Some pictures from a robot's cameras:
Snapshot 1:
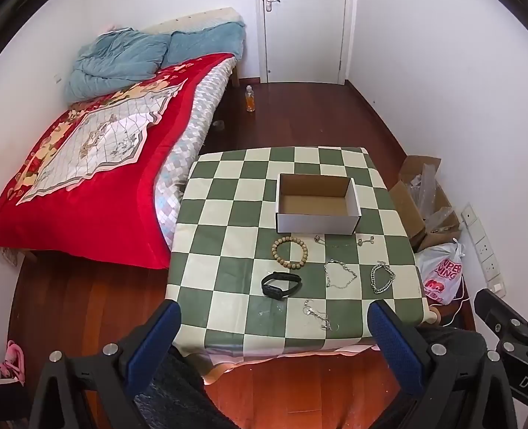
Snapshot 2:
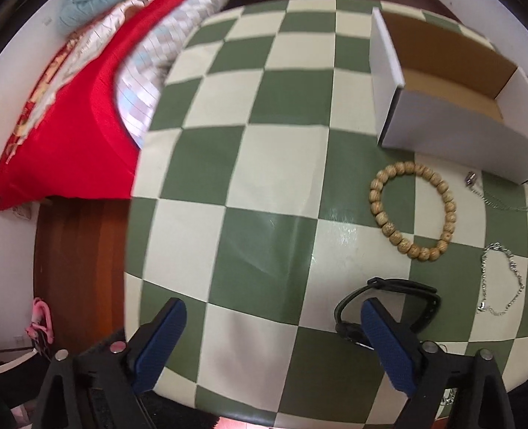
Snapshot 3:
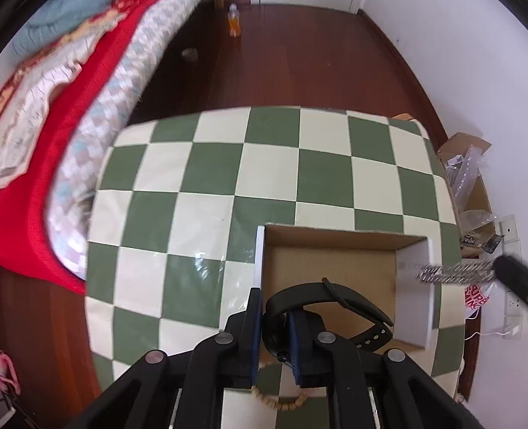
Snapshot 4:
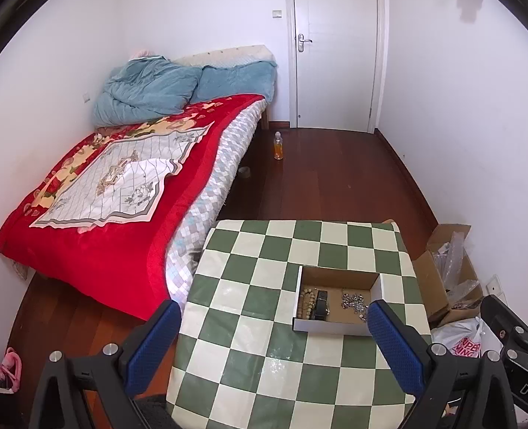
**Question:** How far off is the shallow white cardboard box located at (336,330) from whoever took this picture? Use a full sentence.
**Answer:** The estimated depth of the shallow white cardboard box located at (336,330) from the camera is 383 millimeters.

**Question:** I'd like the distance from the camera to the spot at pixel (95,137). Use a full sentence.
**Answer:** The depth of the spot at pixel (95,137) is 1525 millimeters.

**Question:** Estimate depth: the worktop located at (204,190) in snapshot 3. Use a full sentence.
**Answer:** The worktop located at (204,190) in snapshot 3 has a depth from the camera of 278 millimeters.

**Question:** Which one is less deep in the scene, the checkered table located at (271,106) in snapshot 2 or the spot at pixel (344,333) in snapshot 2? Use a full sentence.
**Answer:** Between the spot at pixel (344,333) in snapshot 2 and the checkered table located at (271,106) in snapshot 2, the nearer to the camera turns out to be the spot at pixel (344,333) in snapshot 2.

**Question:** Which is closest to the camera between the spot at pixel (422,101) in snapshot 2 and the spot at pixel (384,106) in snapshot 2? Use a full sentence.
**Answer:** Between the spot at pixel (422,101) in snapshot 2 and the spot at pixel (384,106) in snapshot 2, the lens is nearest to the spot at pixel (422,101) in snapshot 2.

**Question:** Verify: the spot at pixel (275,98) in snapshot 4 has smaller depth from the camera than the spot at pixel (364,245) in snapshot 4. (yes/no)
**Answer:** No

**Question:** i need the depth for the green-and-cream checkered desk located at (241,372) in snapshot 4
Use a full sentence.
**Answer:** Relative to the camera, the green-and-cream checkered desk located at (241,372) in snapshot 4 sits at a depth of 355 millimeters.

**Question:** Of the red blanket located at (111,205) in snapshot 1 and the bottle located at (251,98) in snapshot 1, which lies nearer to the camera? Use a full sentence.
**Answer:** When the red blanket located at (111,205) in snapshot 1 and the bottle located at (251,98) in snapshot 1 are compared by distance to the camera, the closer is the red blanket.

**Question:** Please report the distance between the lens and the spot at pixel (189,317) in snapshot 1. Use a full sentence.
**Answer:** The estimated depth of the spot at pixel (189,317) in snapshot 1 from the camera is 395 millimeters.

